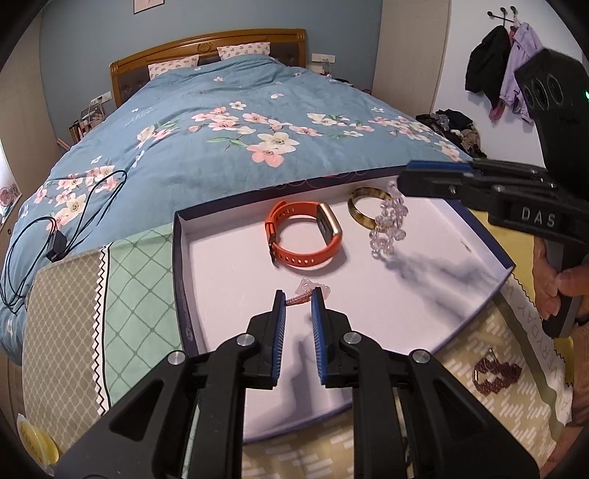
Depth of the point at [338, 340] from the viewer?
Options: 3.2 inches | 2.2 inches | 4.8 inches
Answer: 3.2 inches
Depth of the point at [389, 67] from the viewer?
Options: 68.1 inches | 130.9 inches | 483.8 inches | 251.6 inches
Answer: 68.1 inches
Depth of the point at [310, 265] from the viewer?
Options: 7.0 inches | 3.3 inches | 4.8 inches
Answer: 7.0 inches
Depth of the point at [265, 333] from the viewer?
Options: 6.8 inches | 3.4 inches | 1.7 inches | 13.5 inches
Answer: 3.4 inches
